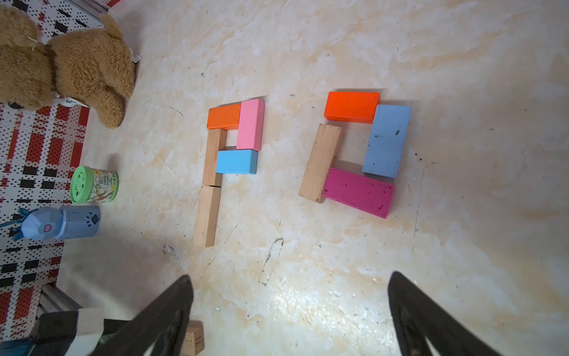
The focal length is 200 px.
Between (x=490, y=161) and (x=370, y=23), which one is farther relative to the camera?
(x=370, y=23)

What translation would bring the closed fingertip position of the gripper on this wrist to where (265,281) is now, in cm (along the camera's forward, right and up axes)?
(13.6, -2.4, -6.4)

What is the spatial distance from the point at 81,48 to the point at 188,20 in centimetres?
20.4

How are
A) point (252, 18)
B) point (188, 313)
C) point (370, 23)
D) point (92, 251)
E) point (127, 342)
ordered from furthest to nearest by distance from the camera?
point (92, 251) → point (252, 18) → point (370, 23) → point (188, 313) → point (127, 342)

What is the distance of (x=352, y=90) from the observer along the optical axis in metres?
0.21

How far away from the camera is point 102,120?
16.52 inches

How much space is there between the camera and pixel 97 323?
7.73 inches

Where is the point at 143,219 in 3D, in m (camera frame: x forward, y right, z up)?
(0.359, -0.257, -0.075)

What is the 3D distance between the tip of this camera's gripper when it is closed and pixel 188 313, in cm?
4.9

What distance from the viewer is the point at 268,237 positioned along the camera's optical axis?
0.775ft

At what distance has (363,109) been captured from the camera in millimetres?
193

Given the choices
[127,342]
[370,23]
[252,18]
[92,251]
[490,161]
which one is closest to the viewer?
[127,342]

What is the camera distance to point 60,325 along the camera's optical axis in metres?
0.18

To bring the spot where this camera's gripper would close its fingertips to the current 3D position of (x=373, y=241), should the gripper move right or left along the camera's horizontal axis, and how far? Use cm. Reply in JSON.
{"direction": "right", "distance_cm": 8.1}

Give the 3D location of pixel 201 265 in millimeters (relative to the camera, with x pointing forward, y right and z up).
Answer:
(281, -120, -119)

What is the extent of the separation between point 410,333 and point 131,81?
1.866ft

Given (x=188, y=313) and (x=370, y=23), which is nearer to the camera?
(x=188, y=313)

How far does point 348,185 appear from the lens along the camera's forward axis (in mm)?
189

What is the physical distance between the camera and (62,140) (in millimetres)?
549

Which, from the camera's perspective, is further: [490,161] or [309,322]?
[309,322]

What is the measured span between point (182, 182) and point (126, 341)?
0.29 metres

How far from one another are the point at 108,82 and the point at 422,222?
579 millimetres

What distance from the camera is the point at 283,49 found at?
0.26 meters

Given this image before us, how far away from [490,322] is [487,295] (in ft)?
0.05

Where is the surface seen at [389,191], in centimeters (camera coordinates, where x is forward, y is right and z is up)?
(17.2, 8.9, -1.3)

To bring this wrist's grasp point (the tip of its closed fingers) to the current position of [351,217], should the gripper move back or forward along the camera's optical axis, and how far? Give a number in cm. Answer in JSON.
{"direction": "forward", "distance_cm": 10.2}

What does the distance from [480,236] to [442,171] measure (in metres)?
0.05
